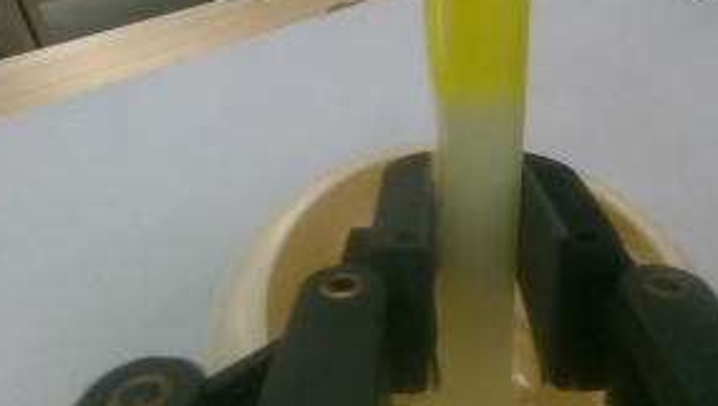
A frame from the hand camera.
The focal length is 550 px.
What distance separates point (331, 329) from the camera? 2.6 inches
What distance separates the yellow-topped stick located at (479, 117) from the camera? 3.4 inches
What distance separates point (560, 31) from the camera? 14.6 inches
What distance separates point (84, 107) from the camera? 11.9 inches
